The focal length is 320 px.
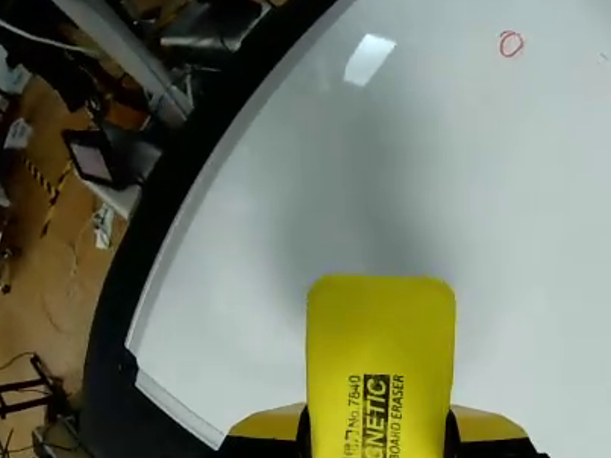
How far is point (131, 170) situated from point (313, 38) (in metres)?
0.782

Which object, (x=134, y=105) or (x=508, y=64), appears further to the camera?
(x=134, y=105)

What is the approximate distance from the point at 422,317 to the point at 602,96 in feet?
0.874

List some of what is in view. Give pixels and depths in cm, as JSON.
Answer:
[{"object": "eraser", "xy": [378, 417], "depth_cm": 8.0}]

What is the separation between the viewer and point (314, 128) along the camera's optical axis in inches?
8.42

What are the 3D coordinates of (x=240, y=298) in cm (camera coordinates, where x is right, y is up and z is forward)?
(-4.3, -4.3, 20.0)

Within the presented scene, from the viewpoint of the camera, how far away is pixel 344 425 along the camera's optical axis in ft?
0.267

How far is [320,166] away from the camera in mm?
206

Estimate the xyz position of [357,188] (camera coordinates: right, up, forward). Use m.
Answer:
(0.031, 0.025, 0.197)

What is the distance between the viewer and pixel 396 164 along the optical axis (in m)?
0.194

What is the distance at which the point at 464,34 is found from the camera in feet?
0.676

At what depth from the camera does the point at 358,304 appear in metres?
0.094

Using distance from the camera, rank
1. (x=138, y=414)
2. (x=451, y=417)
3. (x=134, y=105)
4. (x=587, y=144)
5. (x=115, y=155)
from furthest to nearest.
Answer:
(x=134, y=105)
(x=115, y=155)
(x=138, y=414)
(x=587, y=144)
(x=451, y=417)

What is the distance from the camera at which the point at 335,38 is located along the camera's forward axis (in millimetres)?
231

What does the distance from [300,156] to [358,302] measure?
0.452 ft

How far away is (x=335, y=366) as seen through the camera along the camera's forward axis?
0.088 m

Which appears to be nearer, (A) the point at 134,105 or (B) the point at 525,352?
(B) the point at 525,352

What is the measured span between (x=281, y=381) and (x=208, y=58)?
3.579ft
